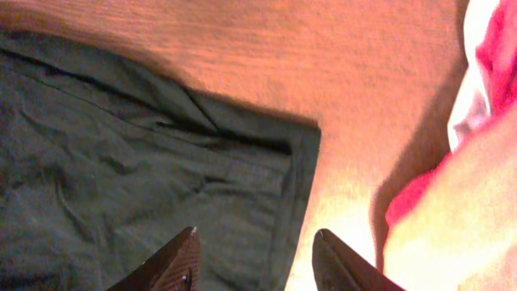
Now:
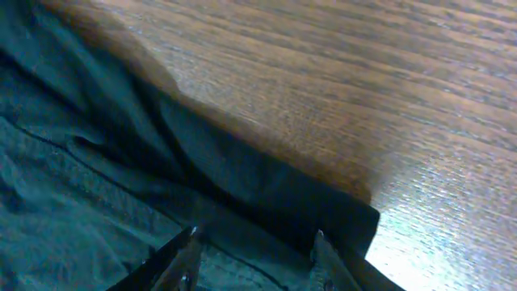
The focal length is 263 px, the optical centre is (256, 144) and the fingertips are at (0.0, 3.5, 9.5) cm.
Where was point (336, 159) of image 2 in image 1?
[296, 109]
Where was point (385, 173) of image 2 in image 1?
[321, 110]
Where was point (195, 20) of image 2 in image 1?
[211, 52]
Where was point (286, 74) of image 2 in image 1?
[263, 71]
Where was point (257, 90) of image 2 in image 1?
[249, 82]
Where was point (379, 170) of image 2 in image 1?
[318, 110]
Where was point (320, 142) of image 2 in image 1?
[286, 102]
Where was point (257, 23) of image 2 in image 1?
[243, 48]
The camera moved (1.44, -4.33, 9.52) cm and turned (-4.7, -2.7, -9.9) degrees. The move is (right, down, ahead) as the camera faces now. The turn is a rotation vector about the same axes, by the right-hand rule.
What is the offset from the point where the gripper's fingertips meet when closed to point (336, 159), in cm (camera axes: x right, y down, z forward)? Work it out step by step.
Match in image 1: (296, 109)
Lens distortion: small
Without the rotation = (296, 109) rotated by (4.7, 2.7, 9.9) degrees = (317, 95)
Disparity in y = 95 - 159 = -64 px
Pixels from centre = 95 - 144 = -49 px
Depth = (focal length * move down - pixels from centre * move ahead) / disparity = (263 * (-4.33) - (-49) * 9.52) / (-64) = (-1138.79 - (-466.48)) / (-64) = -672.31 / (-64) = 10.5 cm
Right of the camera = (x - centre x) * depth / focal length = (336 - 256) * 10.5 / 263 = 3.2 cm
Down from the camera = (y - centre y) * depth / focal length = (159 - 144) * 10.5 / 263 = 0.6 cm
Offset = (right, down, depth) - fingertips = (3.2, 0.6, 10.5) - (0.0, 3.5, 9.5) = (3.2, -2.9, 1.0) cm
Would the fingertips close on that exact spot? no
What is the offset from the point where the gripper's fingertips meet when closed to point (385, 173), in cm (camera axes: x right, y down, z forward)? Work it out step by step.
Match in image 1: (321, 110)
Lens distortion: small
Without the rotation = (321, 110) rotated by (4.7, 2.7, 9.9) degrees = (342, 100)
Disparity in y = 100 - 173 = -73 px
Pixels from centre = 100 - 144 = -44 px
Depth = (focal length * move down - pixels from centre * move ahead) / disparity = (263 * (-4.33) - (-44) * 9.52) / (-73) = (-1138.79 - (-418.88)) / (-73) = -719.91 / (-73) = 9.9 cm
Right of the camera = (x - centre x) * depth / focal length = (385 - 256) * 9.9 / 263 = 4.9 cm
Down from the camera = (y - centre y) * depth / focal length = (173 - 144) * 9.9 / 263 = 1.1 cm
Offset = (right, down, depth) - fingertips = (4.9, 1.1, 9.9) - (0.0, 3.5, 9.5) = (4.9, -2.4, 0.4) cm
Would the fingertips close on that exact spot? no
